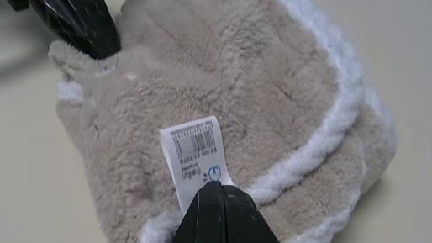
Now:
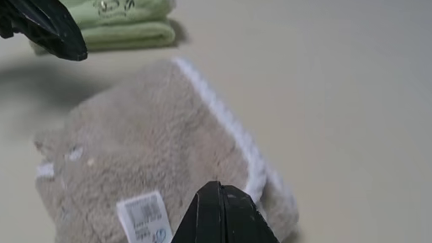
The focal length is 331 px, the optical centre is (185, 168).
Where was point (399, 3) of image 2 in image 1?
out of view
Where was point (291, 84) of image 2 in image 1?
[358, 11]
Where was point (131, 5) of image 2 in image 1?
out of view
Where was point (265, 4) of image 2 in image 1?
out of view
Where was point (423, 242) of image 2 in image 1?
out of view
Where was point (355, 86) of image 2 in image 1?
out of view
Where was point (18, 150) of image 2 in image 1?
[32, 74]
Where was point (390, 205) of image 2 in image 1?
out of view
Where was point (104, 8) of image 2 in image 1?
out of view
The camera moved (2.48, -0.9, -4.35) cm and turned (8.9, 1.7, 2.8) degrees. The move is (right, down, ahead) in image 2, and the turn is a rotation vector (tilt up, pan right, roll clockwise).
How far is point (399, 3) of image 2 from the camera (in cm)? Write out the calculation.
Same point in image 1: out of view, so can't triangulate
Depth ≈ 61.9 cm
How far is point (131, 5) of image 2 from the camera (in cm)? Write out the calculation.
Same point in image 1: out of view, so can't triangulate
Depth ≈ 39.8 cm
